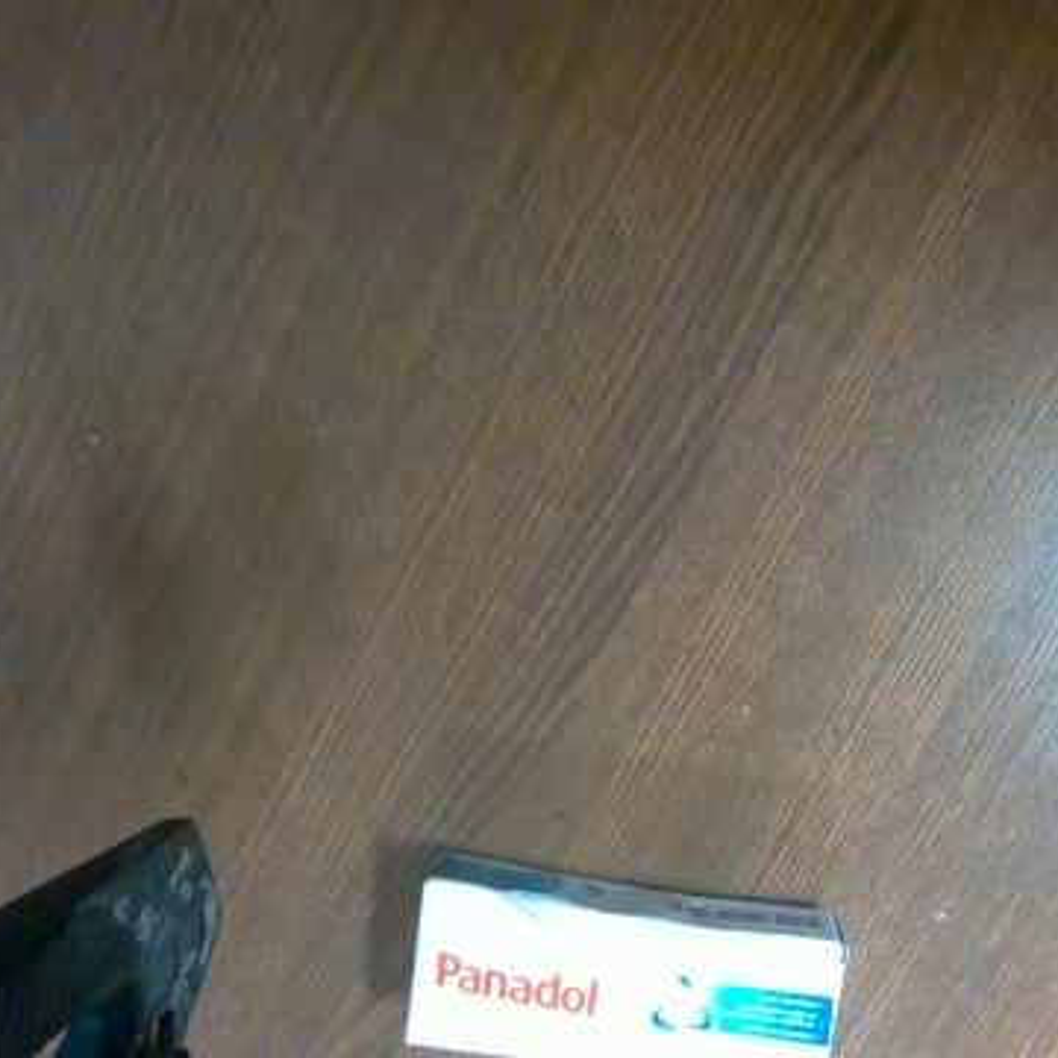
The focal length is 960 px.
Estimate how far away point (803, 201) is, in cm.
28.4
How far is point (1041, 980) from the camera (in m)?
0.295
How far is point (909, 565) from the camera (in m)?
0.289
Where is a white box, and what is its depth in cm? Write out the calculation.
Pixel: (574, 965)
Endpoints: (419, 947), (835, 1004)
Apparent size = sqrt((835 - 419)^2 + (1004 - 947)^2) = 420 px
Physical size ≈ 11.9 cm
Depth = focal length * physical size / apparent size = 960 * 11.9 / 420 = 27.2 cm
